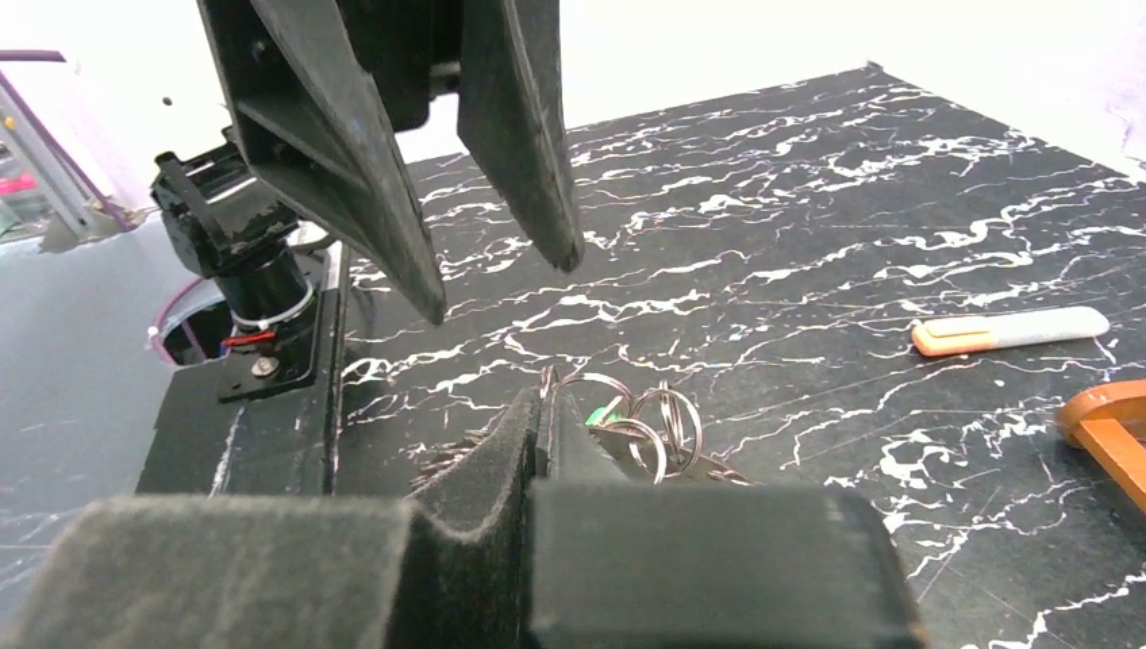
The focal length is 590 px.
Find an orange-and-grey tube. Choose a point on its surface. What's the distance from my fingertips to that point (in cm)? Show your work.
Where the fingertips would meet: at (543, 400), depth ≈ 14.9 cm
Orange-and-grey tube: at (968, 334), depth ≈ 37.6 cm
Forward = object depth - fingertip depth = 37.6 - 14.9 = 22.7 cm
Right of the fingertips ≈ 26.3 cm
Down from the fingertips ≈ -1.5 cm
Distance = sqrt(forward^2 + right^2 + down^2) = sqrt(22.7^2 + 26.3^2 + (-1.5)^2) = 34.8 cm
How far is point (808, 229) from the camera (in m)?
0.514
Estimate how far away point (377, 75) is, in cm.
17.5
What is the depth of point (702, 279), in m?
0.475
